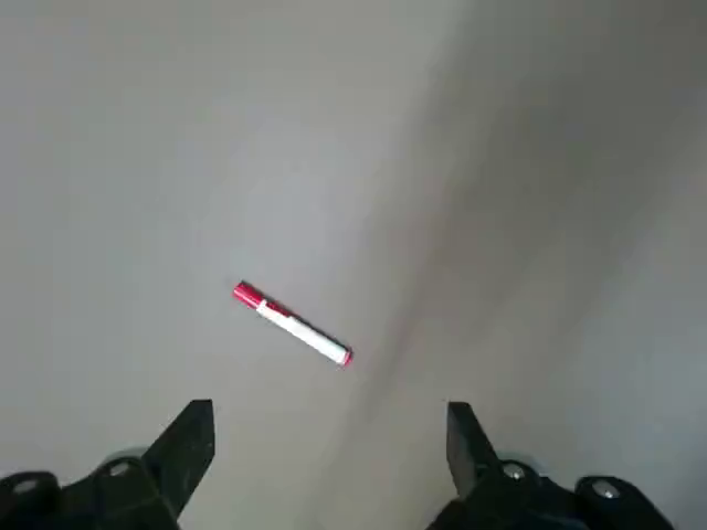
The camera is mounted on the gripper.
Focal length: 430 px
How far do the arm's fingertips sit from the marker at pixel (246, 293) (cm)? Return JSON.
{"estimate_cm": 29.7}
